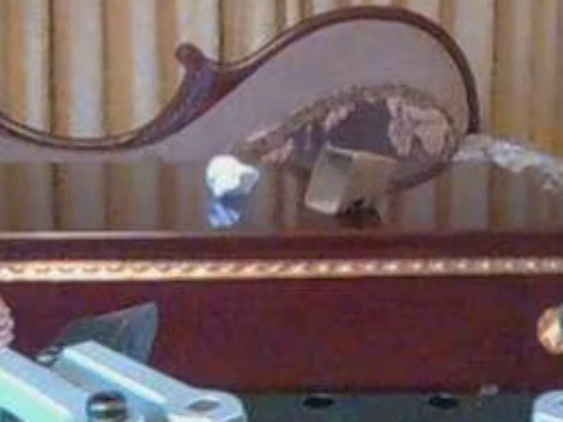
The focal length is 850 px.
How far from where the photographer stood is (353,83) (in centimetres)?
225.7

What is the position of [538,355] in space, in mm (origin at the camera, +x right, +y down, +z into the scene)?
(243, 135, 809)

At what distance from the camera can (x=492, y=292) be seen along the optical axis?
79.2 centimetres

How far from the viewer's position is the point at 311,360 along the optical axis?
31.63 inches

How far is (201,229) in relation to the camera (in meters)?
0.80

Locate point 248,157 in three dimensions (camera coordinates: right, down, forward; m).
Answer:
(-0.077, -0.134, 2.103)

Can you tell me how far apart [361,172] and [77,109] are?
2.17 meters

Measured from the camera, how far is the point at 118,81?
284.3 cm

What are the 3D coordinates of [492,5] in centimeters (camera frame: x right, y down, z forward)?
(72.4, -70.4, 282.9)

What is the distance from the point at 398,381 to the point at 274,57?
163.6 centimetres

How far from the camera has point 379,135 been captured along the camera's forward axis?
207.6 cm

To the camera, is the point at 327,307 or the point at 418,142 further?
the point at 418,142

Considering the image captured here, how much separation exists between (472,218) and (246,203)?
9.12 inches

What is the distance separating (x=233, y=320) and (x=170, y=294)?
0.204 ft

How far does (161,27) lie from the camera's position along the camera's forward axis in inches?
110.40

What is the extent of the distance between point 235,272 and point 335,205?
0.418 ft

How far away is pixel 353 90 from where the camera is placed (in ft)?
6.93

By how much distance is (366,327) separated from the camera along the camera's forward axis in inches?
31.38

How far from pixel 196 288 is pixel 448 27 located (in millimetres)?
2270
